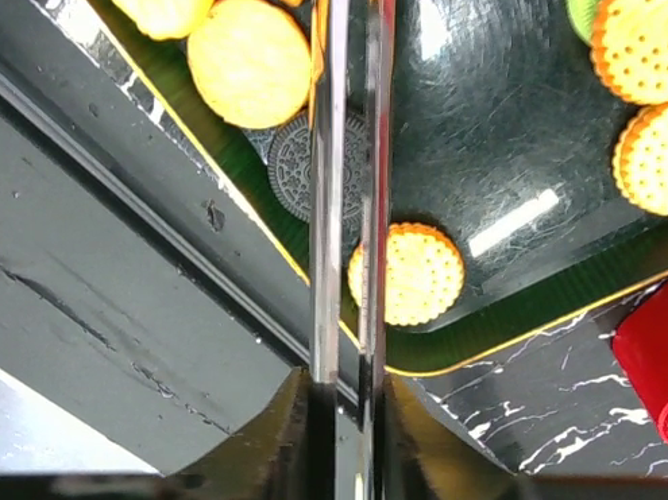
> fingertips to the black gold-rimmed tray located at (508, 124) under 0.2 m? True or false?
True.
